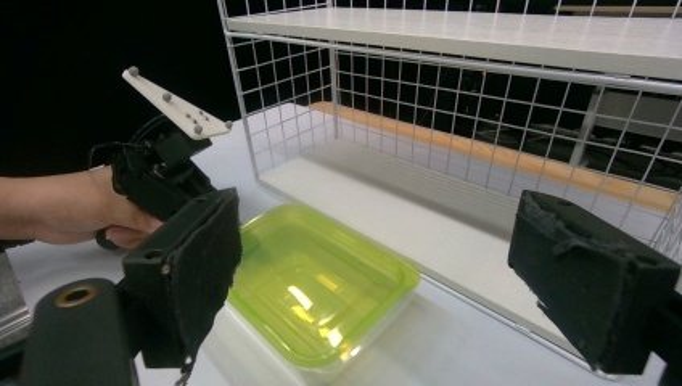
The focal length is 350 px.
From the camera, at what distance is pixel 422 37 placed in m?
0.243

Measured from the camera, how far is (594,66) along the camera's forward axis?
0.184 m

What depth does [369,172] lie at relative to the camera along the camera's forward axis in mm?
451

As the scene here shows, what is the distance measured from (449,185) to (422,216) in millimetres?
72

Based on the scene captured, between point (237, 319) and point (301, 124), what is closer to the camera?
point (237, 319)

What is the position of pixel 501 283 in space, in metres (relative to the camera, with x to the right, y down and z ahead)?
(0.132, 0.075, 0.287)

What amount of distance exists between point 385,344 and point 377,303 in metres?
0.032

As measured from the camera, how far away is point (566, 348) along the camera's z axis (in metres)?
0.243

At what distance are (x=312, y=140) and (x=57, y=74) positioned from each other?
0.570 meters

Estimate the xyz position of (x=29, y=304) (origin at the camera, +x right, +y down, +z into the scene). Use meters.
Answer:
(-0.273, 0.099, 0.305)

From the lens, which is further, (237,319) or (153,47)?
(153,47)

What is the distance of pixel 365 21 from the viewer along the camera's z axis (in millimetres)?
324

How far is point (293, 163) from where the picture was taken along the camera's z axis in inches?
18.93

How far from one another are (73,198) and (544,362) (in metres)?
0.394

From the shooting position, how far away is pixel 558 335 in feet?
0.805

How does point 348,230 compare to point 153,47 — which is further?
point 153,47

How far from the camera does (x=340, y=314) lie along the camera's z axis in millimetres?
271
